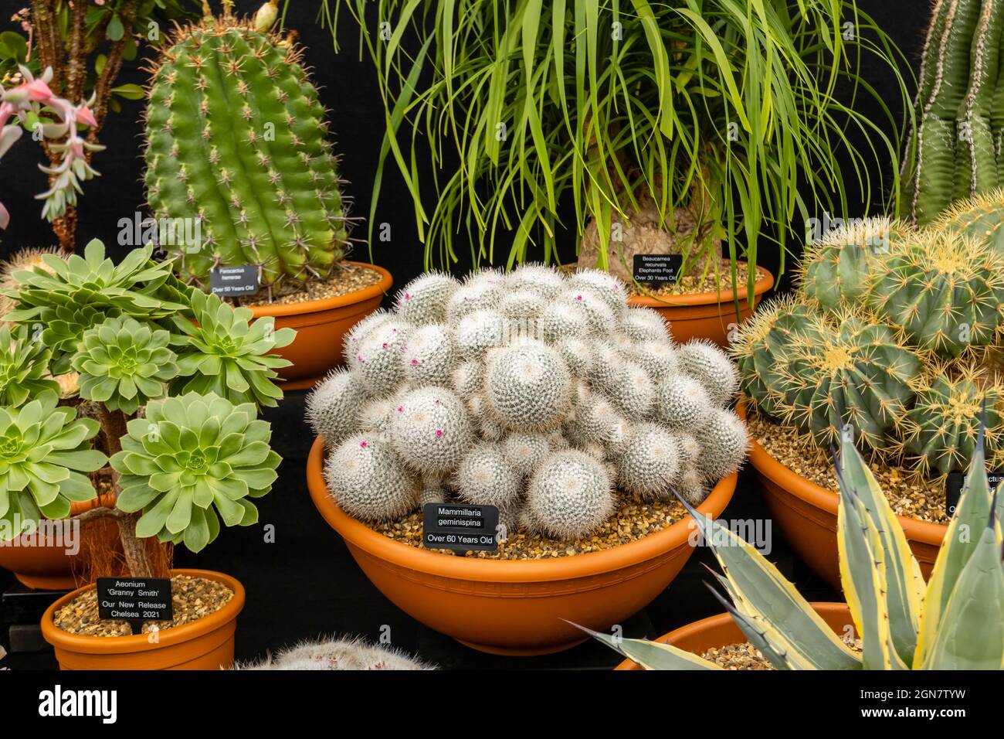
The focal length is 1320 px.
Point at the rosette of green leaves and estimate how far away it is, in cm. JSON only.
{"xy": [194, 468], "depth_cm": 136.0}
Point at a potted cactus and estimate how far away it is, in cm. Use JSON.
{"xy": [524, 451], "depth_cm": 155.6}
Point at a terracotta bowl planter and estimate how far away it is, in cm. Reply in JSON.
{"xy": [515, 584], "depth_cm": 149.3}
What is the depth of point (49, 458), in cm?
135.3
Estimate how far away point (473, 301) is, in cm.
165.6
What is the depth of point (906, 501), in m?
1.626
